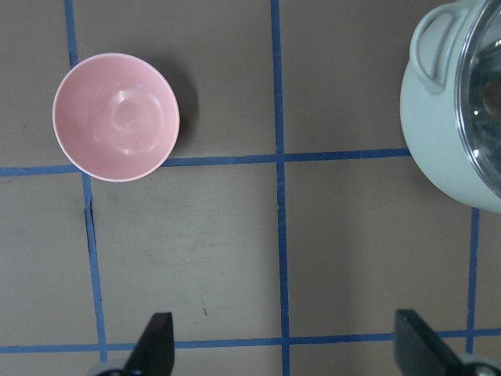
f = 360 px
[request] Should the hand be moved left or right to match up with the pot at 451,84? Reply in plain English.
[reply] To bring the tool in line with the pot at 451,84, nudge it right.
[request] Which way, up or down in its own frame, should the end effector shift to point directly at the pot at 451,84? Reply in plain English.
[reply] In the gripper's own frame, the vertical direction toward the pot at 451,84 is up.
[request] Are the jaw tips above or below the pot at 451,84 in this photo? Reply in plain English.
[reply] The jaw tips appear below the pot at 451,84 in the photo.
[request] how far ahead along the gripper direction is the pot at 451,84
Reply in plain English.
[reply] For the fingertips to be even with the pot at 451,84, the arm must advance 15.6cm.
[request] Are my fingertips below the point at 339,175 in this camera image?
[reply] Yes.
